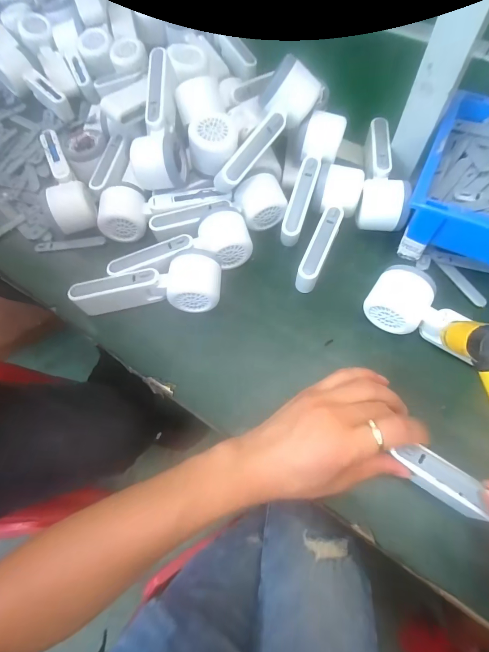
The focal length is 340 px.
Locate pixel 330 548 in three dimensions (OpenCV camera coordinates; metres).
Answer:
(0.100, 0.259, 0.401)

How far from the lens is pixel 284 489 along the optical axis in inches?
10.63

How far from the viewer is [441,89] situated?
1.170ft

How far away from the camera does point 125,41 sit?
1.782 ft

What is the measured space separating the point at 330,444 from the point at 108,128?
0.499 metres

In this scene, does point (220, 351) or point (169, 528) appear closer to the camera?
point (169, 528)

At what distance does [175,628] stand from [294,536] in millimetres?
164

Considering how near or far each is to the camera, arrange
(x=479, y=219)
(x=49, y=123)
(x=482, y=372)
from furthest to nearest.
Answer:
(x=49, y=123) > (x=479, y=219) > (x=482, y=372)

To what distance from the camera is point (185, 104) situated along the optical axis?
424 millimetres

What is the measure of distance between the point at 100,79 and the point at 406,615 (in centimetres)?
137.4

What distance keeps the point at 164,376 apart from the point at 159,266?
0.410ft

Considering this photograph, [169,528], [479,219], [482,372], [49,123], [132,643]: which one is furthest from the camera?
[49,123]

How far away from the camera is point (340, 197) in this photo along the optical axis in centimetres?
41.7

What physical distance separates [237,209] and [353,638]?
0.496m

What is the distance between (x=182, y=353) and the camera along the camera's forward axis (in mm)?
391

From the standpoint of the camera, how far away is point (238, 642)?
391 millimetres

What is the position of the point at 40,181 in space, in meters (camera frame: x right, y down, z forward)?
(-0.292, -0.208, 0.493)

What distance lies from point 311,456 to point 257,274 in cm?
23.1

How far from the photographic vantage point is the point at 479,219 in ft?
1.121

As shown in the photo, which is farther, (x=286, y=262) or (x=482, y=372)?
(x=286, y=262)

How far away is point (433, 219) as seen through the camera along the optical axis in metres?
0.366

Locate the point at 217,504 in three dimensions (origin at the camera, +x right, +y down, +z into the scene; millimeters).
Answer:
(-22, 143, 276)

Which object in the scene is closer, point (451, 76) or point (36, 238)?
point (451, 76)
